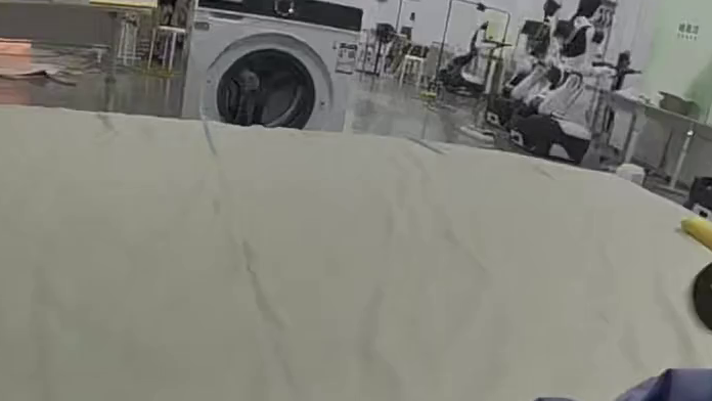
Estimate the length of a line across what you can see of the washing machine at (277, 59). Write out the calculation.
Real size ≈ 57.9 cm
Edge pixels: (190, 47), (354, 71)
Size in the image = √((354 − 190)² + (71 − 47)²) = 166 px
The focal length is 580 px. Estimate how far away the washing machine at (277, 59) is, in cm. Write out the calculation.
Depth = focal length × real size / size in the image = 580 × 57.9 / 166 = 202.3 cm
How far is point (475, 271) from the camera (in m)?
0.55
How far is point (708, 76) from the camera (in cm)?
445.2
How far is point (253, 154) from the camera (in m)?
0.80
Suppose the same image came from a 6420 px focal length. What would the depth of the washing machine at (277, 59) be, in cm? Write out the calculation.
Depth = focal length × real size / size in the image = 6420 × 57.9 / 166 = 2239.3 cm
